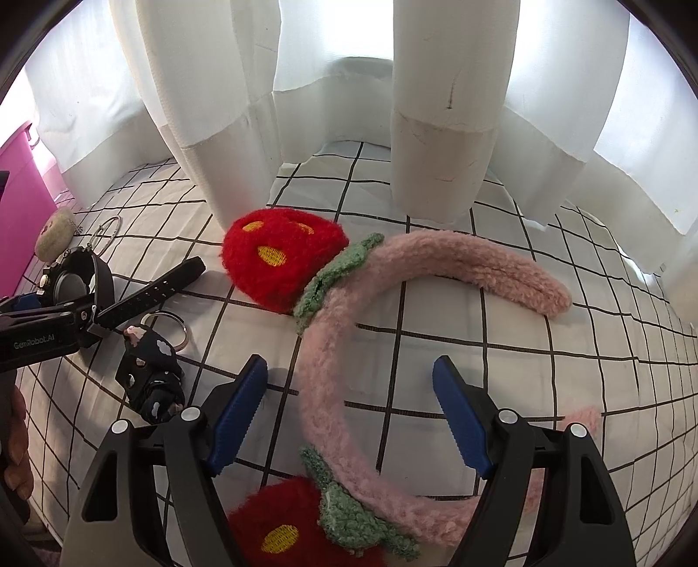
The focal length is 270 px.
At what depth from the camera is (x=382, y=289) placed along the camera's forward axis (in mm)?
127

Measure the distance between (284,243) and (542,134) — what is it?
0.19m

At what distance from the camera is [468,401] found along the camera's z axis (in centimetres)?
7.8

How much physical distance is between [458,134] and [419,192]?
4.7cm

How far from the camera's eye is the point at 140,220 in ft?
0.59

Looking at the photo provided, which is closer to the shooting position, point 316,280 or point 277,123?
point 316,280

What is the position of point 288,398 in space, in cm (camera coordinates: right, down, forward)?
(-2.8, 4.6, 11.3)

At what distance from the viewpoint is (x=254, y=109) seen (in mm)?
125

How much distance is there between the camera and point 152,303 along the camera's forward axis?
13.2 centimetres

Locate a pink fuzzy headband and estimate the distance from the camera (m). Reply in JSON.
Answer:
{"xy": [333, 320], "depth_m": 0.100}

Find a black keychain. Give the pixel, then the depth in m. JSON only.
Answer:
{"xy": [151, 371], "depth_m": 0.096}

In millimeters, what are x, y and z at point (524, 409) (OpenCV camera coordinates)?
(89, 57, 106)

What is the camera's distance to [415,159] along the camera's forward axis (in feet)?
0.44

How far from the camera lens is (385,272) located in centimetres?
11.9

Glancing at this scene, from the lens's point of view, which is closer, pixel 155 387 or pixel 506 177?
pixel 155 387

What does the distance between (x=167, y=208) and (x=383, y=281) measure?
0.20m

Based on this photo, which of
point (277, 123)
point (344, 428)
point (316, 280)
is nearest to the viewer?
point (344, 428)

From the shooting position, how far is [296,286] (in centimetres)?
11.0

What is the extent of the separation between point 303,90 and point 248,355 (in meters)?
0.18
